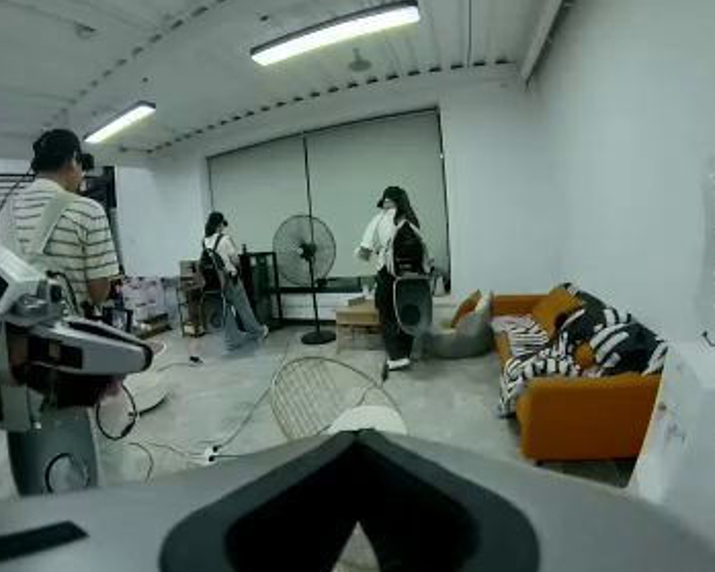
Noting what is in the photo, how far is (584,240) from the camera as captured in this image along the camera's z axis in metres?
2.059

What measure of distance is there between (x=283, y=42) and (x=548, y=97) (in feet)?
7.857

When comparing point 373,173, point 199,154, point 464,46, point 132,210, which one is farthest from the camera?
point 132,210

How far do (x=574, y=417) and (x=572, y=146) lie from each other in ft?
6.806

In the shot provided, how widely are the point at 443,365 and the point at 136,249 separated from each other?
5.523 metres

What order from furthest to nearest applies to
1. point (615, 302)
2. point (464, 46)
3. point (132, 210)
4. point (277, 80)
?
point (132, 210) → point (277, 80) → point (464, 46) → point (615, 302)

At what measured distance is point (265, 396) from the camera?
7.613ft

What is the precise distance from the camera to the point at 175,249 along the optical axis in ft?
15.186

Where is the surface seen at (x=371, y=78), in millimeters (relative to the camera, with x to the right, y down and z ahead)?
(164, -2339, 3109)

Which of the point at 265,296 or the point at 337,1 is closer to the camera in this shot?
the point at 337,1

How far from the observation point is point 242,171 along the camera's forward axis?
421.8 centimetres

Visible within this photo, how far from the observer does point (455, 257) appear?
3.356m

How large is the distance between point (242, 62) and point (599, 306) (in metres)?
3.353

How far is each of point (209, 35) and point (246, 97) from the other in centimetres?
146.4

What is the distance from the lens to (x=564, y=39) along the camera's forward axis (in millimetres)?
1707

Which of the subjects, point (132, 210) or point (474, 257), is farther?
point (132, 210)

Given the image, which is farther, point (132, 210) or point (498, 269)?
point (132, 210)

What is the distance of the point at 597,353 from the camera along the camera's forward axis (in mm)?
1302

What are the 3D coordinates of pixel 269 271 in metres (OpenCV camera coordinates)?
(-1.196, -0.194, 4.104)

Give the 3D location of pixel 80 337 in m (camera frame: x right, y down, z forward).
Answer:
(-0.233, 0.044, 0.208)

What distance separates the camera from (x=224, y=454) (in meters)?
1.623

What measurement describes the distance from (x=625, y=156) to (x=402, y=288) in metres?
1.688

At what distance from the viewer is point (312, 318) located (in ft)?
13.455
